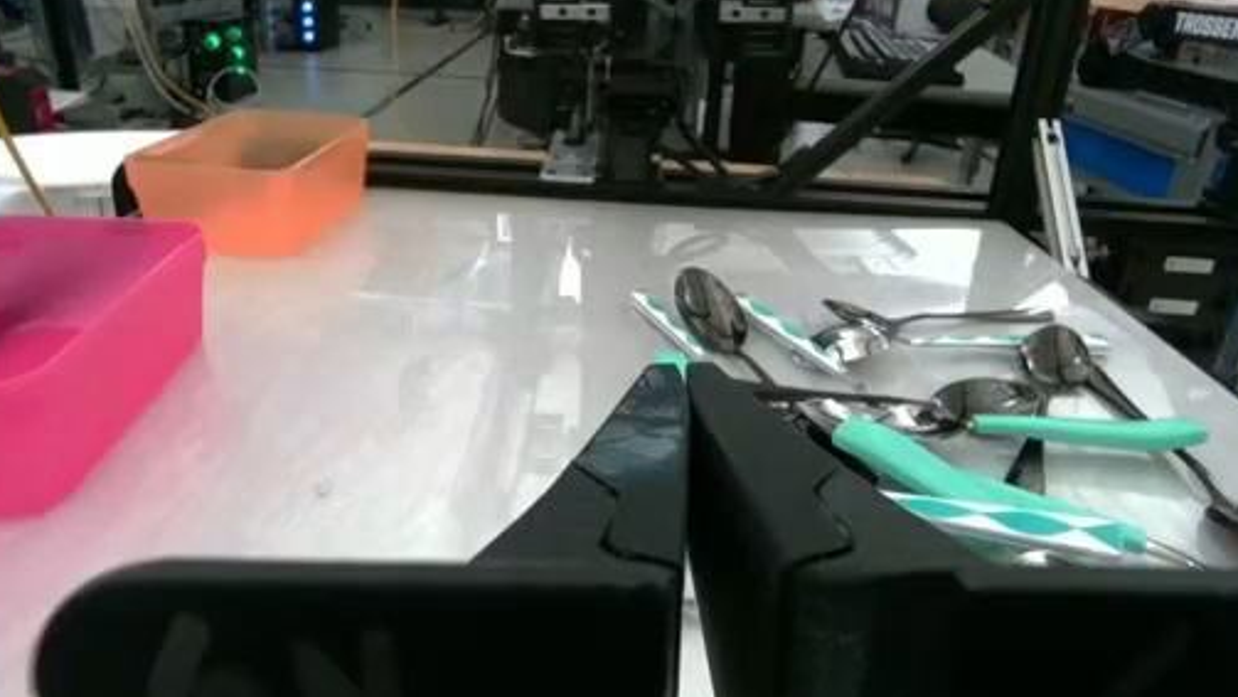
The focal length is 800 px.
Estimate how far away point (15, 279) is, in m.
0.449
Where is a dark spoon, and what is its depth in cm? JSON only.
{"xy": [1057, 360], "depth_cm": 45.6}
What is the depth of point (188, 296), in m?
0.423
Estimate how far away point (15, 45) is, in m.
3.498
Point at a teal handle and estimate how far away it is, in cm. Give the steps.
Pixel: (877, 447)
Endpoints: (843, 426), (971, 499)
Size in pixels = sqrt((971 - 843)**2 + (499 - 426)**2) = 147 px
Physical size ~ 6.1 cm
Distance = focal length * physical size / size in pixels = 800 * 6.1 / 147 = 33.2 cm
